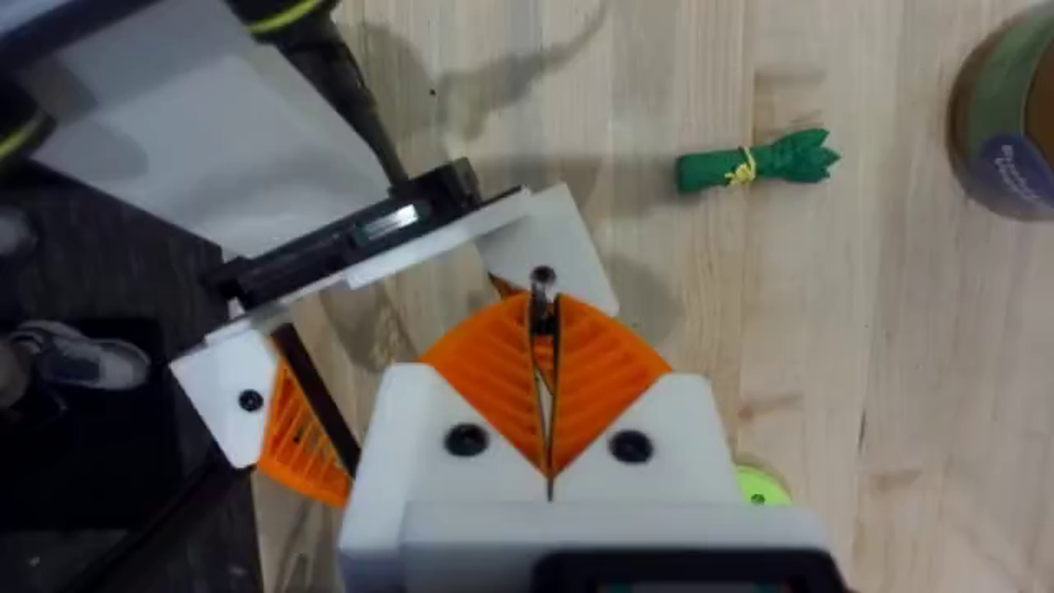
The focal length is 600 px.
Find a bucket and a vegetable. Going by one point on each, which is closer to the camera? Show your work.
Bucket: pixel (1007, 107), depth ≈ 33.8 cm
Vegetable: pixel (758, 165), depth ≈ 38.1 cm
Depths: 33.8 < 38.1
Closer: bucket
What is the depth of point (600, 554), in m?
0.094
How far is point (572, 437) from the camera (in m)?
0.138
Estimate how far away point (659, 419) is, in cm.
13.4
